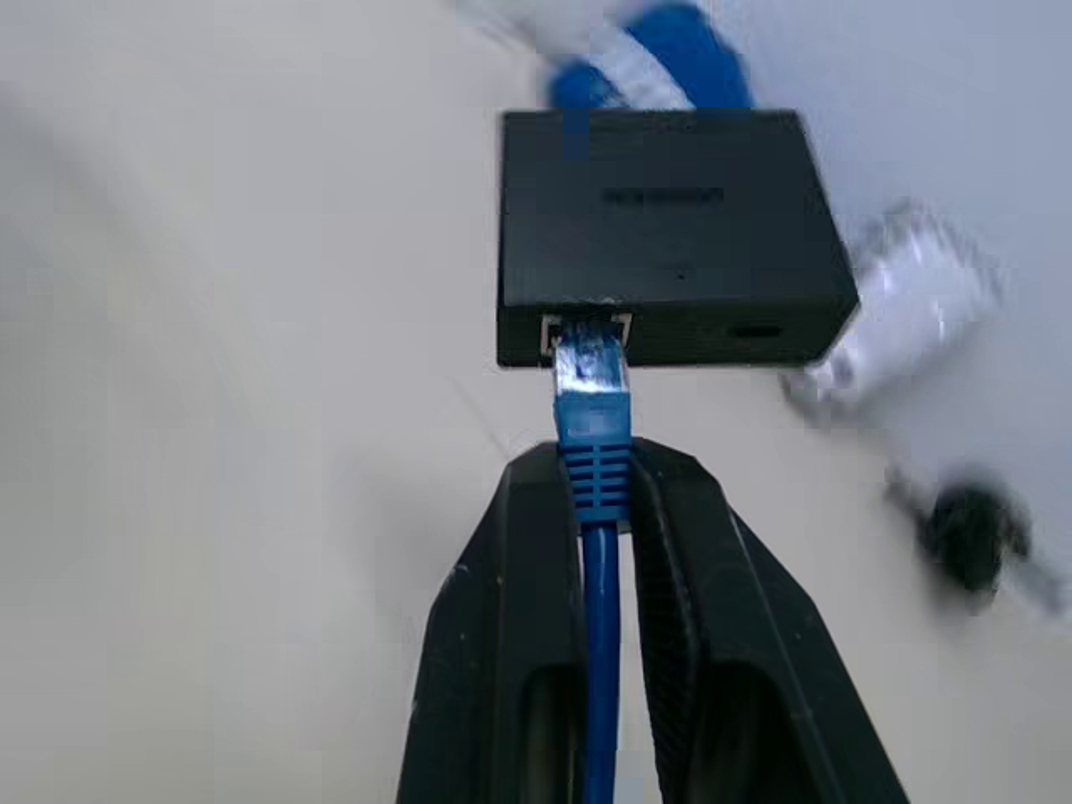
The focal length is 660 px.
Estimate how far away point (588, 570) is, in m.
0.091
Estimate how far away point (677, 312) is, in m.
0.098
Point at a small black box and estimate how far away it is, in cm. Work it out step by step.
Pixel: (675, 225)
Edges: (500, 239), (837, 237)
Size in pixels = √((837 − 500)² + (239 − 237)²) = 337 px
Physical size ≈ 5.2 cm
Depth = focal length × physical size / size in pixels = 660 × 5.2 / 337 = 10.2 cm
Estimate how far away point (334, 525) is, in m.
0.224
